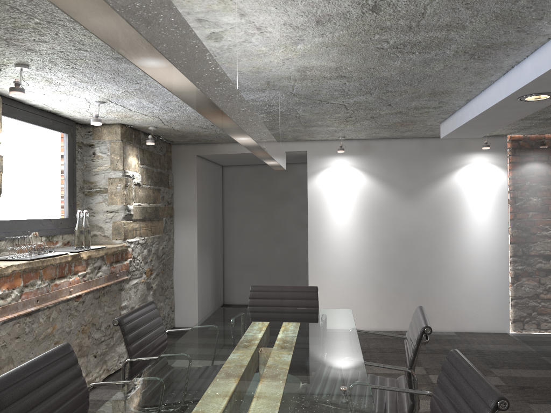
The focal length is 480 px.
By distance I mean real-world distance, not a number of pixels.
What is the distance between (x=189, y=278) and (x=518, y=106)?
3890 millimetres

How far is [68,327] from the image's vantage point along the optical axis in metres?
3.30

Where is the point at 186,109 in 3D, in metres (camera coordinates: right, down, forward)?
(-0.69, -0.75, 3.72)

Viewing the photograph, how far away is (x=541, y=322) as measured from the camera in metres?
4.41

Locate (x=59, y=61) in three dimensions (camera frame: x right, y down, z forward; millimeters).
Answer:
(-1123, -759, 2487)

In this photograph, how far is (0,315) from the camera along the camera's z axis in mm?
2587

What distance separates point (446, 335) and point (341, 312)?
2.61 metres

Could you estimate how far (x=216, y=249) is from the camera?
6.49 m

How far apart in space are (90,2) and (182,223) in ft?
16.7

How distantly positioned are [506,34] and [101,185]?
3.41 m

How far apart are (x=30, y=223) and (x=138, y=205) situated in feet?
3.82

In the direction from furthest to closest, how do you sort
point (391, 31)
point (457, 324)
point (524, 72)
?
1. point (457, 324)
2. point (524, 72)
3. point (391, 31)

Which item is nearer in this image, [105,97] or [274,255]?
[105,97]

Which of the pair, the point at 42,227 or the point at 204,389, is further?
the point at 42,227

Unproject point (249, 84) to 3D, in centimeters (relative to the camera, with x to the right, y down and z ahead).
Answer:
(-16, -76, 298)

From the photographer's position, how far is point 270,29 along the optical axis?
2.08 metres

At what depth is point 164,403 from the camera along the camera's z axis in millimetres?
1621

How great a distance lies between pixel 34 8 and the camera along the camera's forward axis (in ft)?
6.03

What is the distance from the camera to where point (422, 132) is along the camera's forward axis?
494 centimetres

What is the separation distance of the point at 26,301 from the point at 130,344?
0.89m

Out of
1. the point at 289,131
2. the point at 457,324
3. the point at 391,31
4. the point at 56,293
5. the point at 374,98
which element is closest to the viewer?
the point at 391,31

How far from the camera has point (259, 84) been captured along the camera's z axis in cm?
299

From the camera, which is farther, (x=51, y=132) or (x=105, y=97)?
(x=51, y=132)
